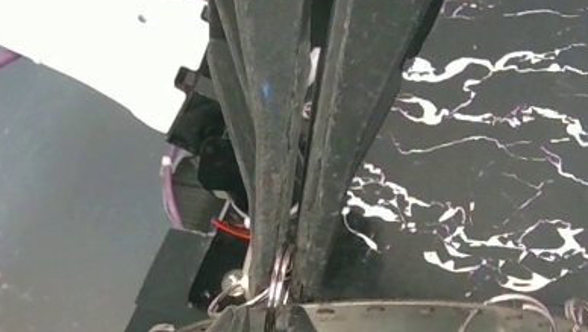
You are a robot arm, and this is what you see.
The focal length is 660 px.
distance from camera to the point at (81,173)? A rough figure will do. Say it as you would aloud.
Five hundred seventy-four millimetres
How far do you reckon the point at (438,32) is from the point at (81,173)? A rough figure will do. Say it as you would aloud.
Three hundred twenty-two millimetres
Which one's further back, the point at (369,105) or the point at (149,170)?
The point at (149,170)
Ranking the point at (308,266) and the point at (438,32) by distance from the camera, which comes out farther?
The point at (438,32)
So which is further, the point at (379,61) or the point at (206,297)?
The point at (206,297)
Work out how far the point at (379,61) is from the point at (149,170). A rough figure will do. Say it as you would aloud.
Four hundred thirty-seven millimetres
